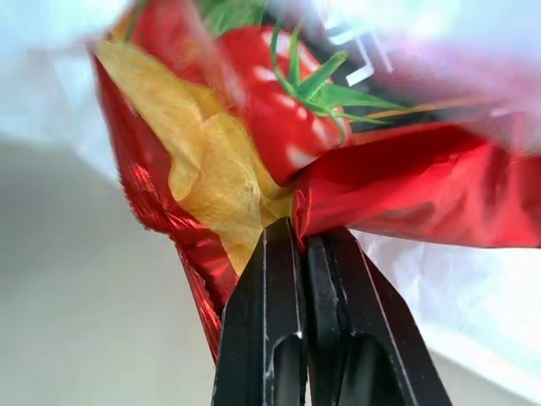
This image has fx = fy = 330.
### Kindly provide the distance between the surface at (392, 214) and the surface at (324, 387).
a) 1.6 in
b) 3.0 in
a) 1.6 in

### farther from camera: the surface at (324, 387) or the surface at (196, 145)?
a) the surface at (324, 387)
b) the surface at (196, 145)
b) the surface at (196, 145)

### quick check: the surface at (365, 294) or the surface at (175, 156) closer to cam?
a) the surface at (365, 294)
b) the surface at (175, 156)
a) the surface at (365, 294)

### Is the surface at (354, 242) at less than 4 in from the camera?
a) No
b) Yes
b) Yes

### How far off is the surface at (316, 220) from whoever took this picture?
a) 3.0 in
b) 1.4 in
a) 3.0 in

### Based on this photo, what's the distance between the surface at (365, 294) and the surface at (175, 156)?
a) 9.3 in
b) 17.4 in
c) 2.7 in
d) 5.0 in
c) 2.7 in

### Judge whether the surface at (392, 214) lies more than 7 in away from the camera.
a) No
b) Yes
a) No

